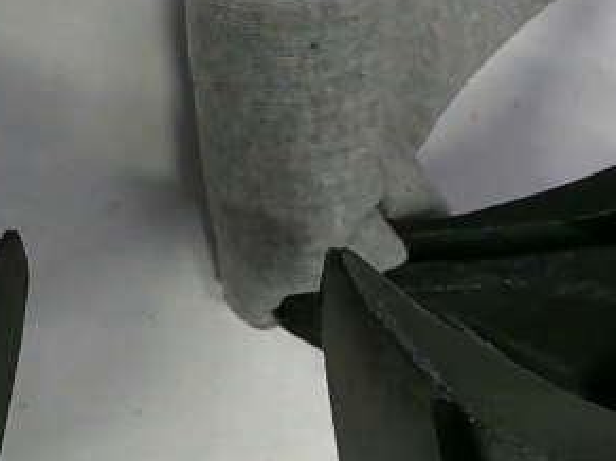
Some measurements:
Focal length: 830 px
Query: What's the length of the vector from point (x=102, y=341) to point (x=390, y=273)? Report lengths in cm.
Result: ~6.7 cm
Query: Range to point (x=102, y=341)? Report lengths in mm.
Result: ~188 mm
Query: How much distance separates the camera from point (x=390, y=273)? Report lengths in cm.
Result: ~18.8 cm
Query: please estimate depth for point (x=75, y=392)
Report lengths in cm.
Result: ~18.8 cm
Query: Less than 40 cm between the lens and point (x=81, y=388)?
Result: yes
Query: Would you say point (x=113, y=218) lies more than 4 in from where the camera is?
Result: yes
